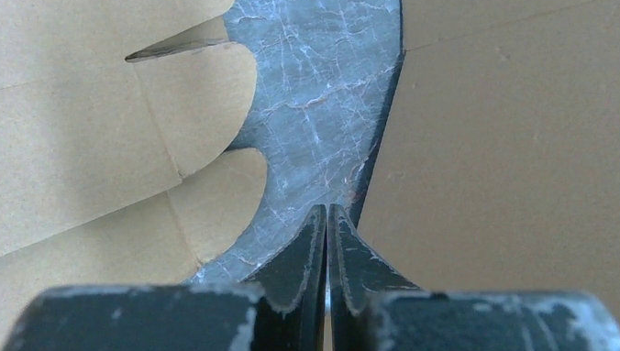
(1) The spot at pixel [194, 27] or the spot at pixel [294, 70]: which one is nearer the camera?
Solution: The spot at pixel [194, 27]
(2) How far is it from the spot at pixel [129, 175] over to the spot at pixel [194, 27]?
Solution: 7.5 cm
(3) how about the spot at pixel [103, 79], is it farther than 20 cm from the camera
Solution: No
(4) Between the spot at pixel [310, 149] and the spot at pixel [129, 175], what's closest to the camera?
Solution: The spot at pixel [129, 175]
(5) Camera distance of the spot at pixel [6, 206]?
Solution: 15.8 cm
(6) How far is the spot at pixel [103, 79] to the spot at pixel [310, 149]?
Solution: 12.0 cm
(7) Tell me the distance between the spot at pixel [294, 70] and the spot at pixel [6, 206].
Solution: 15.2 cm
